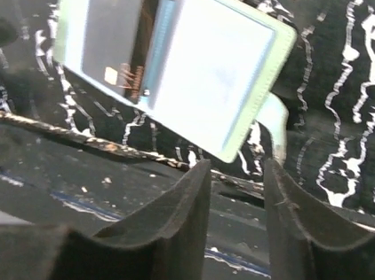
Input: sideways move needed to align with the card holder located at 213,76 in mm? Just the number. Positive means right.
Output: -15
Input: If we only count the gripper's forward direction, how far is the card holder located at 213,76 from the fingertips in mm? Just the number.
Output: 79
